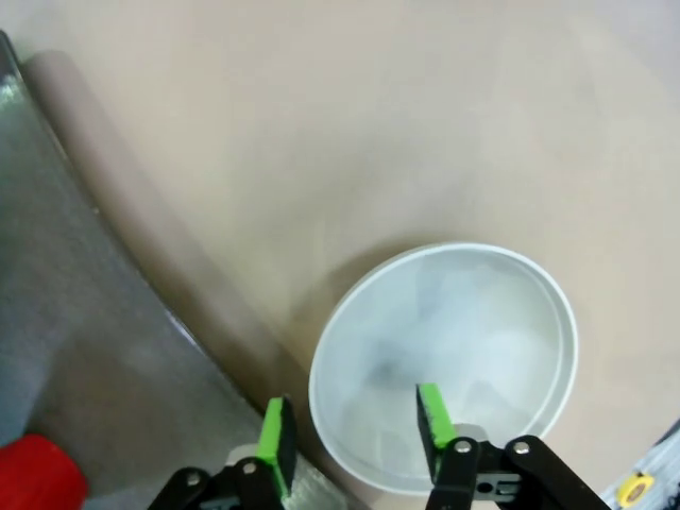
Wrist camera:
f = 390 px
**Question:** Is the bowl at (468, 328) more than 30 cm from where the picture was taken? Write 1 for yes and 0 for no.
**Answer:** 0

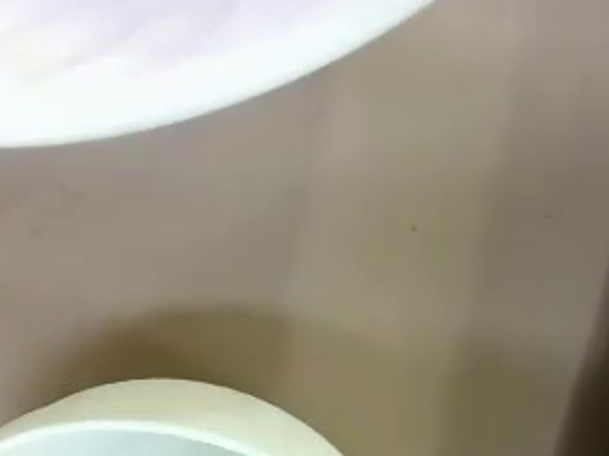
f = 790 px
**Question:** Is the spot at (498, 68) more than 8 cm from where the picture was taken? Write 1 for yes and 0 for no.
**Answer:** 1

